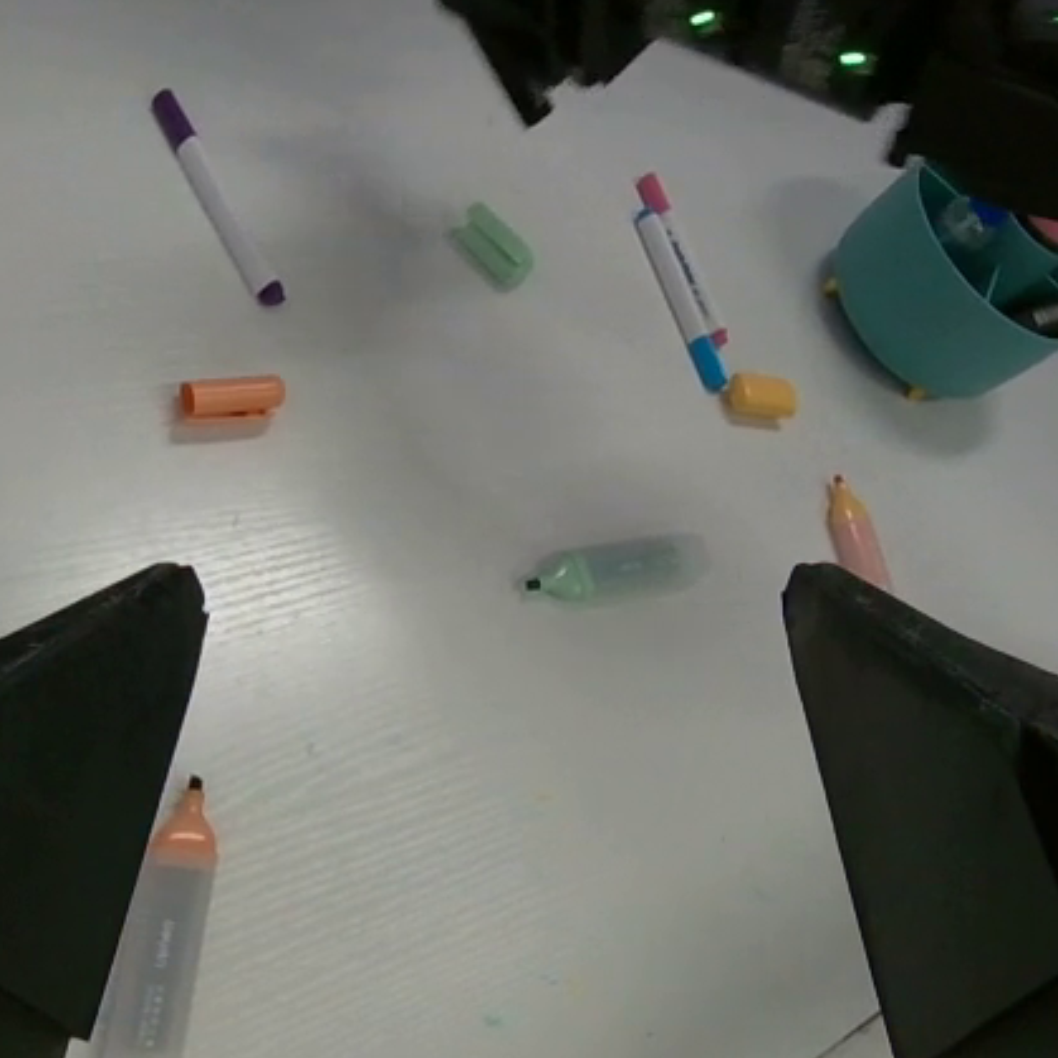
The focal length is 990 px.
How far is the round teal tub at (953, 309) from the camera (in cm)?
59.8
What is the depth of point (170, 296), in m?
0.429
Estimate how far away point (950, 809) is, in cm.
9.4
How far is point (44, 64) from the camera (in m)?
0.452
